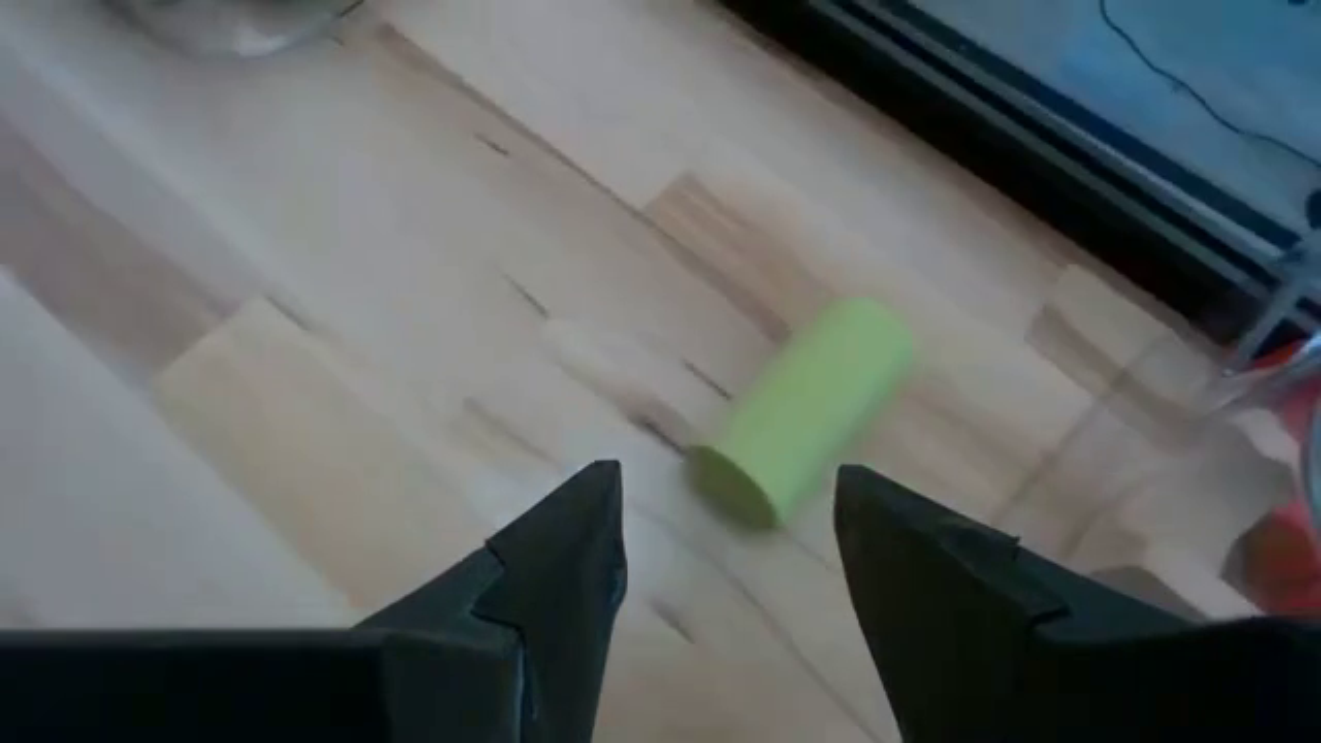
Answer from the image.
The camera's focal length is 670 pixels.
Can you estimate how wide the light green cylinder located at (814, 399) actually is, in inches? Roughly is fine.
Roughly 1 inch.
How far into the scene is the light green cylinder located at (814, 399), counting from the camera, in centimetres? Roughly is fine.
Roughly 17 centimetres.
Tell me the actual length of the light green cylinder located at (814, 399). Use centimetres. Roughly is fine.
Roughly 7 centimetres.
